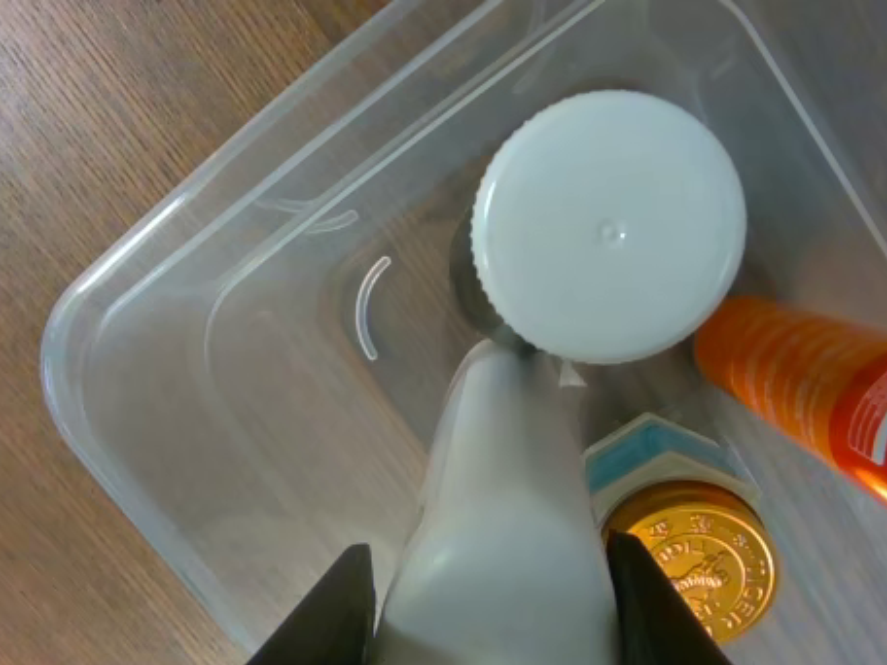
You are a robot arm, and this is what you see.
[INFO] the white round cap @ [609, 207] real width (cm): 3
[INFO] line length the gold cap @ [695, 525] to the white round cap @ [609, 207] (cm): 9
